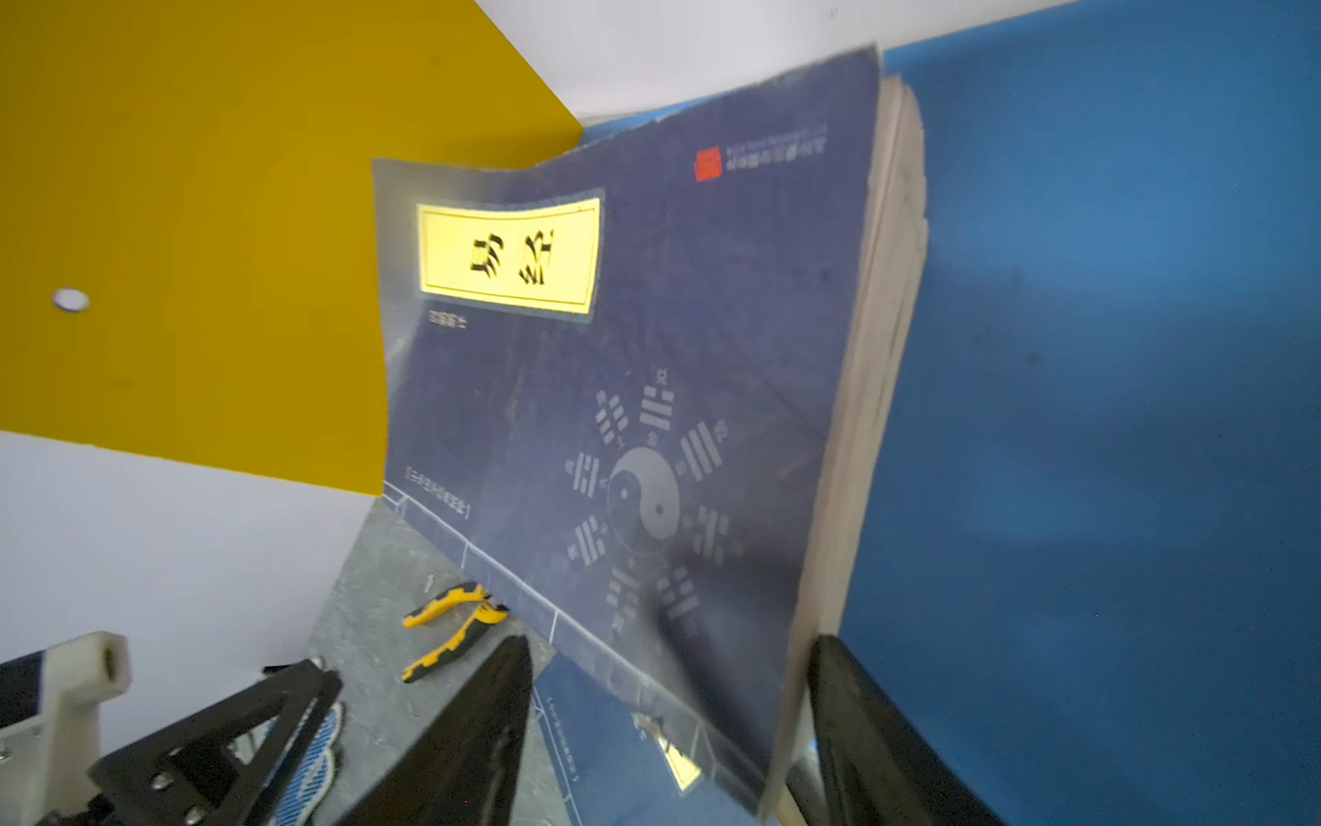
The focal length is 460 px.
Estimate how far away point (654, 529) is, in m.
0.10
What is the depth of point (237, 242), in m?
0.15
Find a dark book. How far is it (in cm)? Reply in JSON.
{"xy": [649, 302], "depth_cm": 10.9}
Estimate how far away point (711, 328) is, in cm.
9.8
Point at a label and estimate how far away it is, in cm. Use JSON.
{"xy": [492, 256], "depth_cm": 15.2}
